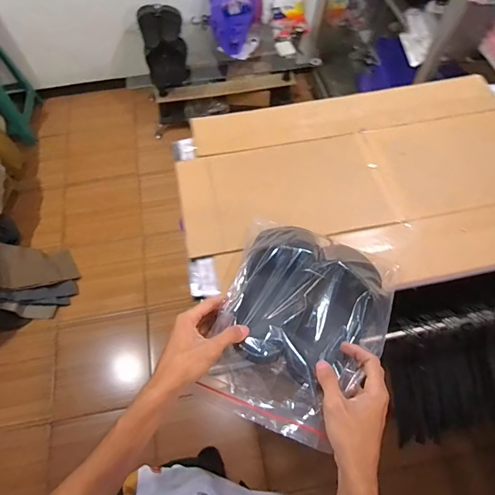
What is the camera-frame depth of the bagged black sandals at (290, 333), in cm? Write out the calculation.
Opposite edges: (342, 243), (265, 427)
Physical span parallel to the image plane ≈ 29.3 cm
Span in the image = sqrt((342 - 265)^2 + (427 - 243)^2) = 199 px
Focal length ≈ 370 px
Depth = focal length * physical span / span in the image = 370 * 29.3 / 199 = 54.5 cm
